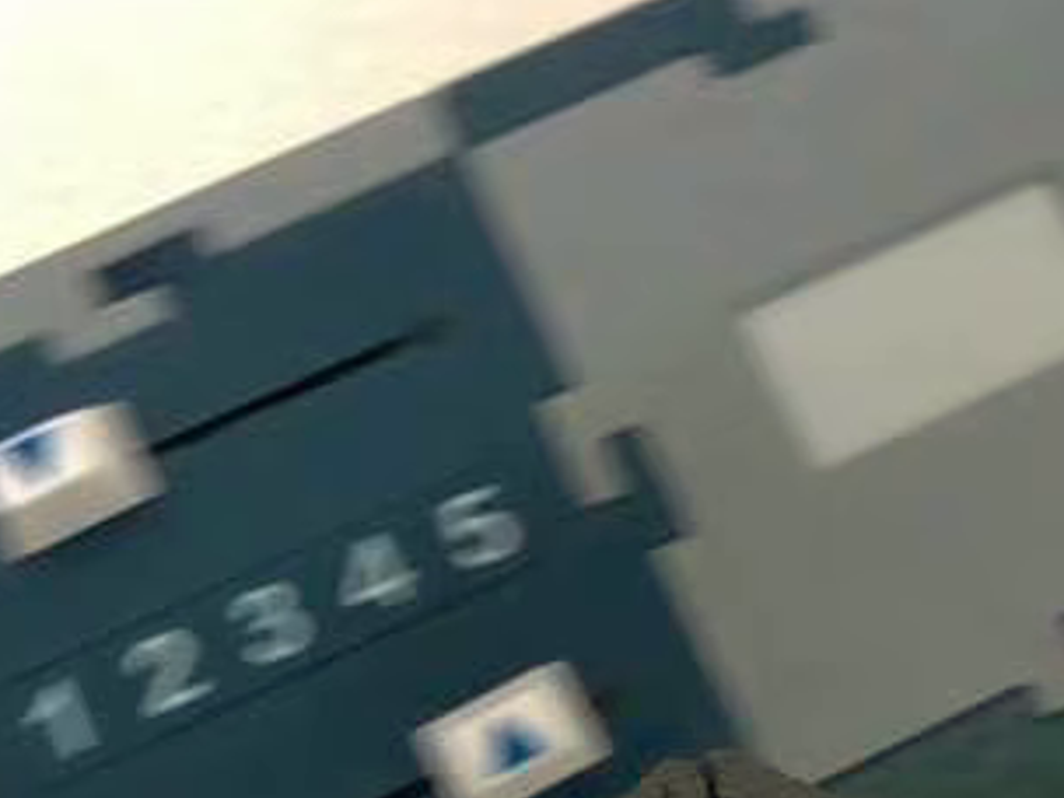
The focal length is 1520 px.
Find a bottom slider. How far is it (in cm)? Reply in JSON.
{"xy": [505, 743], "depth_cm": 19.5}
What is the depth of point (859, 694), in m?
0.199
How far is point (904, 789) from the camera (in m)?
0.197
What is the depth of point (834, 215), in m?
0.210
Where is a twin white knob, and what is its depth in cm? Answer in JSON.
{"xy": [50, 474], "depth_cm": 18.7}
